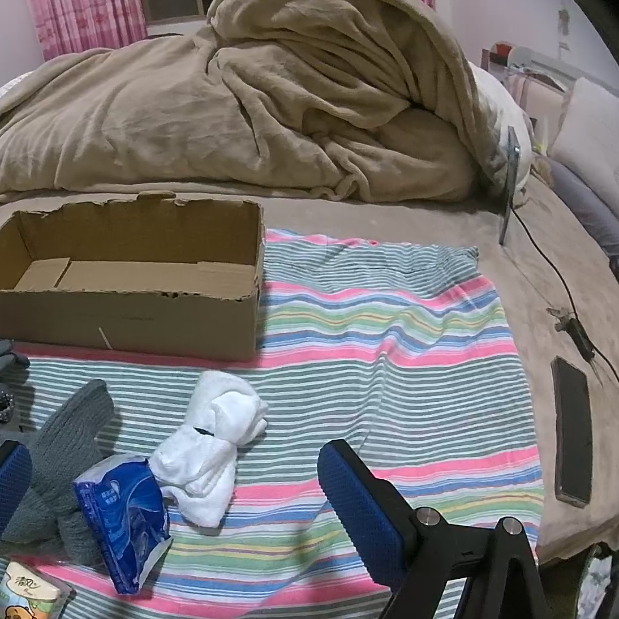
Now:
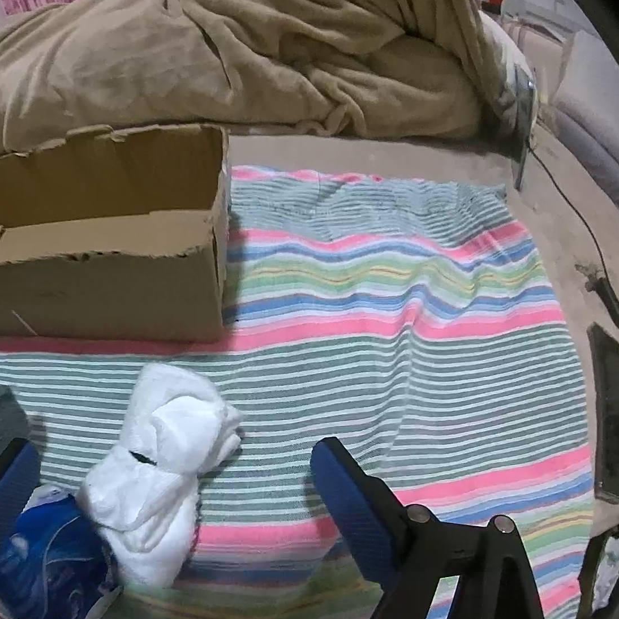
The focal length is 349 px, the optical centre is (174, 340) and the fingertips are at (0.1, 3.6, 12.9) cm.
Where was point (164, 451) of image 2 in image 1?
[220, 425]
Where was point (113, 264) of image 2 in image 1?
[189, 301]
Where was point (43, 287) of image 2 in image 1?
[133, 312]
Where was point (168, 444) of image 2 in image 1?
[223, 420]
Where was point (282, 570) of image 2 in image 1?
[295, 514]
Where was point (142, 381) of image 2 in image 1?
[202, 381]
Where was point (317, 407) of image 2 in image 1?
[317, 406]
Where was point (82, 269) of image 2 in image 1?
[169, 303]
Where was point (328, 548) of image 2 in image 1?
[325, 500]
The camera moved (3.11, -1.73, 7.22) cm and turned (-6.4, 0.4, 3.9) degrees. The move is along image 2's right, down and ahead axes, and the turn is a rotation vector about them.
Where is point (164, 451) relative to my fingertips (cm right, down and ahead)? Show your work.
Same point in image 1: (220, 425)
Lens distortion: small
Corrected for the turn = (220, 425) rotated by (6.4, -0.4, -3.9) degrees = (221, 381)
Disparity in y = 381 - 451 = -70 px
Pixels from centre = 381 - 340 = 41 px
Depth = (focal length * move down - pixels from centre * move ahead) / disparity = (349 * (-1.73) - 41 * 7.22) / (-70) = (-603.77 - 296.02) / (-70) = -899.79 / (-70) = 12.9 cm
Right of the camera = (x - centre x) * depth / focal length = (164 - 174) * 12.9 / 349 = -0.4 cm
Down from the camera = (y - centre y) * depth / focal length = (451 - 340) * 12.9 / 349 = 4.1 cm
From the fingertips = (right, down, depth) - fingertips = (-0.4, 4.1, 12.9) - (0.1, 3.6, 12.9) = (-0.5, 0.5, 0.0) cm
Between the fingers? yes
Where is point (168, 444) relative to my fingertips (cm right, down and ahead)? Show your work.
Same point in image 1: (223, 420)
Lens distortion: small
Corrected for the turn = (223, 420) rotated by (6.4, -0.4, -3.9) degrees = (224, 376)
Disparity in y = 376 - 444 = -68 px
Pixels from centre = 376 - 340 = 36 px
Depth = (focal length * move down - pixels from centre * move ahead) / disparity = (349 * (-1.73) - 36 * 7.22) / (-68) = (-603.77 - 259.92) / (-68) = -863.69 / (-68) = 12.7 cm
Right of the camera = (x - centre x) * depth / focal length = (168 - 174) * 12.7 / 349 = -0.2 cm
Down from the camera = (y - centre y) * depth / focal length = (444 - 340) * 12.7 / 349 = 3.8 cm
From the fingertips = (right, down, depth) - fingertips = (-0.2, 3.8, 12.7) - (0.1, 3.6, 12.9) = (-0.3, 0.2, -0.2) cm
Between the fingers? yes
